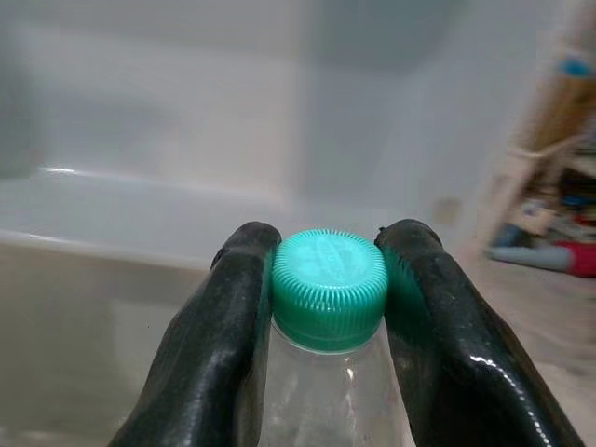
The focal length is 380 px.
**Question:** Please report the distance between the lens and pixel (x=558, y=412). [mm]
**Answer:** 57

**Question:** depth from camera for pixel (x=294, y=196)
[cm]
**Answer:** 23.6

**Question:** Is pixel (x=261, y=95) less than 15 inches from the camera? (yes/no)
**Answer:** Yes

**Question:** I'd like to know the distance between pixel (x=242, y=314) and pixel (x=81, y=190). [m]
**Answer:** 0.219

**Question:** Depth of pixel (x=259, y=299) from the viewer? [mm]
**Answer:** 69

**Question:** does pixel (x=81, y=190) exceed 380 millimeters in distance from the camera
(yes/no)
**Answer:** No

